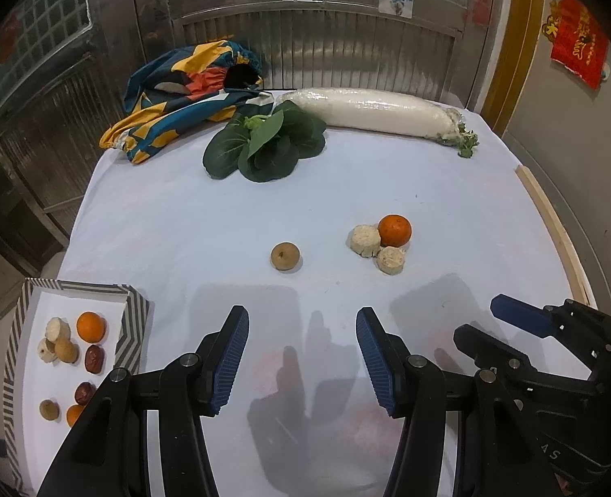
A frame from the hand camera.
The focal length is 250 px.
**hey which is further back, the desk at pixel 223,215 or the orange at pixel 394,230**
The desk is the more distant one.

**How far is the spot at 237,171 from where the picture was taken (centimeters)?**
I'd say 30.7 centimeters.

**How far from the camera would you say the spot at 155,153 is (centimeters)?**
34.5 centimeters.

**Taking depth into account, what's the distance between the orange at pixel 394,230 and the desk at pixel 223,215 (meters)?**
About 0.179 meters apart.

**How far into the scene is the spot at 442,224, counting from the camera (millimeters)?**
Maybe 263 millimeters.

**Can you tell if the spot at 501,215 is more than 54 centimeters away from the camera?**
no

